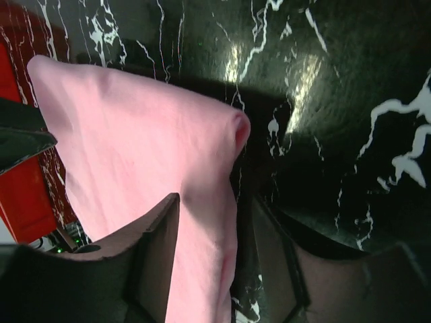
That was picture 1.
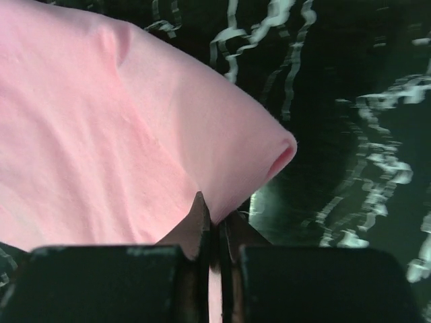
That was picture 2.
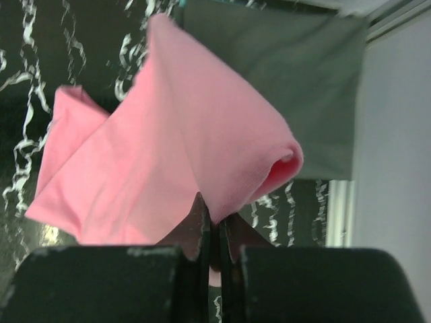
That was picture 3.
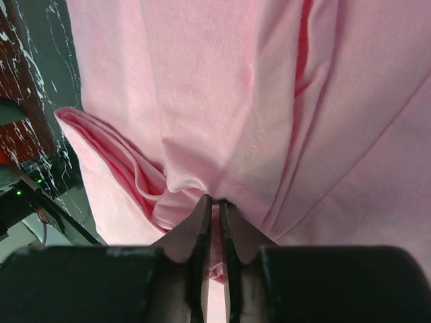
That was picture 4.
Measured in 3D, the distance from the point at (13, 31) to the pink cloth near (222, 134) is 19.9 cm.
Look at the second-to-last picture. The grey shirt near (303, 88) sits 32.1 cm from the camera.
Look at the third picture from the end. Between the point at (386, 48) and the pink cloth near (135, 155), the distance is 17.7 cm.
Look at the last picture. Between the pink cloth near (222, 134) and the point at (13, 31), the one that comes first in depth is the pink cloth near (222, 134).
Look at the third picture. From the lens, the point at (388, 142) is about 33.6 cm away.
